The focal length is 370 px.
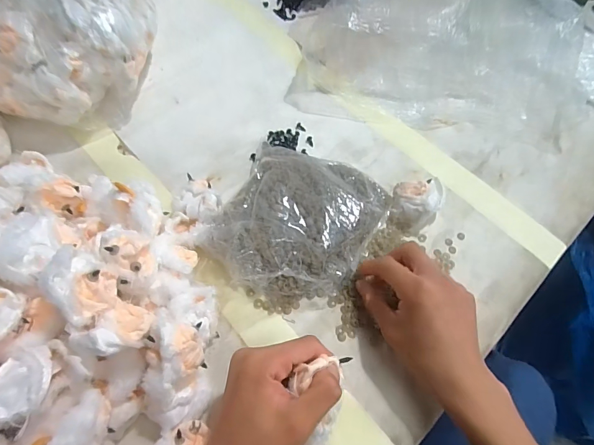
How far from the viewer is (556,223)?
17.18 inches

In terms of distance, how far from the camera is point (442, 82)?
0.53 metres

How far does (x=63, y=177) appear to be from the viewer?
0.38 m

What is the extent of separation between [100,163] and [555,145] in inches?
23.73

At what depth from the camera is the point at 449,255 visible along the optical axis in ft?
1.35

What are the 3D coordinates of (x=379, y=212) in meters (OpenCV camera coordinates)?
(0.092, -0.011, 0.407)

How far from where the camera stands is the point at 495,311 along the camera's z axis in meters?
0.38

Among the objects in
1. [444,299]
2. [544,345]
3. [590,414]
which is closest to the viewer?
[444,299]

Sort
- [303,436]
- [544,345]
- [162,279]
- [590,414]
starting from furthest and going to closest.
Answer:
1. [544,345]
2. [590,414]
3. [162,279]
4. [303,436]

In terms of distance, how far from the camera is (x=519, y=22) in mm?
527

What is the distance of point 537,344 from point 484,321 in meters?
0.59

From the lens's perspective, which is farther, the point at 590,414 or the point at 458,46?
the point at 590,414

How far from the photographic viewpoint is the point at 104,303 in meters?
0.28

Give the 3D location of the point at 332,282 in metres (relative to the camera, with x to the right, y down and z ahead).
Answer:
(0.036, 0.061, 0.373)

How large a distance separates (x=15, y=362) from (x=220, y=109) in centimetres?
37.7

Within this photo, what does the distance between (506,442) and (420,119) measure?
0.39 m

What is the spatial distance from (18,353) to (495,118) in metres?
0.60

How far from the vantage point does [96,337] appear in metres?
0.26

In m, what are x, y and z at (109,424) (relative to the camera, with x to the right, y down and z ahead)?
(-0.148, 0.159, 0.290)

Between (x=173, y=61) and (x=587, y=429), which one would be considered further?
(x=587, y=429)

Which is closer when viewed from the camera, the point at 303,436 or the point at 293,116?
the point at 303,436

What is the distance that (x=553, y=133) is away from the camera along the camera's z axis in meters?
0.51

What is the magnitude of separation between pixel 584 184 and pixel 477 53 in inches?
9.03
